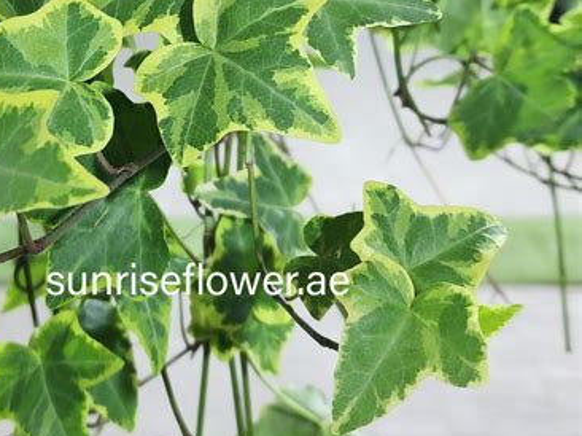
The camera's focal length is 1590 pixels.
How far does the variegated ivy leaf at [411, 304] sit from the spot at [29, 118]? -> Roughly 12.4 cm
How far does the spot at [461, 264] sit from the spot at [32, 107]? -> Roughly 13.9 cm
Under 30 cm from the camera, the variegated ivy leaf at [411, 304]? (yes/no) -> No
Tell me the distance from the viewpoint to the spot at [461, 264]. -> Roughly 47.7 cm
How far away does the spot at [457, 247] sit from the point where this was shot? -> Roughly 47.9 cm
